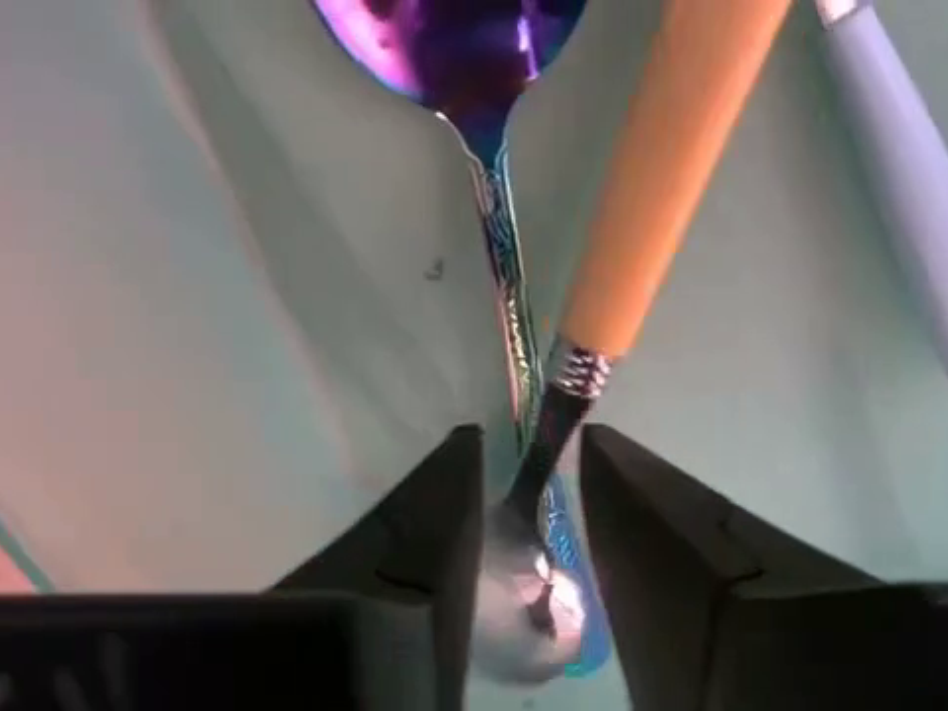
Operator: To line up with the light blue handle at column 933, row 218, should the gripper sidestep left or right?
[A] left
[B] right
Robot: [B] right
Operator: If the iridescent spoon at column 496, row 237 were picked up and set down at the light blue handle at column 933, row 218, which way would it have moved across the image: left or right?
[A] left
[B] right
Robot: [B] right
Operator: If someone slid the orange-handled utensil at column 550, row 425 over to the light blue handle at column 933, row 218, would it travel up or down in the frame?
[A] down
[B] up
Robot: [B] up
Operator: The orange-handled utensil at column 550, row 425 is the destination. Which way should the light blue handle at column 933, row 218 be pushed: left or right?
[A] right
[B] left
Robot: [B] left
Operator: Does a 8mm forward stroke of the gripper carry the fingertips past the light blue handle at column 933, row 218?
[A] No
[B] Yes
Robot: [A] No
